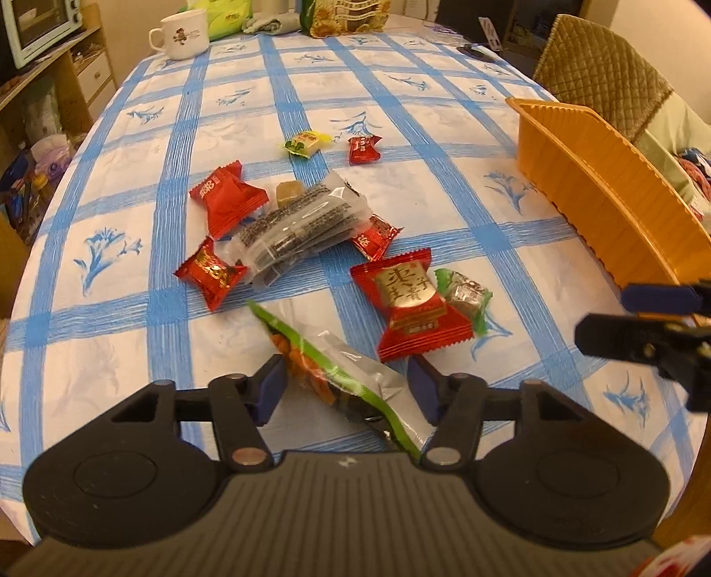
does point (193, 199) sit closer to the lens than point (421, 542) does
Return a boolean. -> false
Could you estimate how far the blue-checked tablecloth @ (133, 146) is from the camera? In mm, please. Use a full sentence. -> The photo places the blue-checked tablecloth @ (133, 146) at a depth of 279 mm.
Figure out whether the green-wrapped candy @ (464, 294) or point (539, 254) is nearer the camera. Use a full sentence. -> Weighing point (539, 254) against the green-wrapped candy @ (464, 294) for camera distance, the nearer is the green-wrapped candy @ (464, 294).
So how far away from us is the big red candy pack @ (410, 306) in this picture? In mm, please. Use a full sentence. -> The big red candy pack @ (410, 306) lies at roughly 165 mm from the camera.
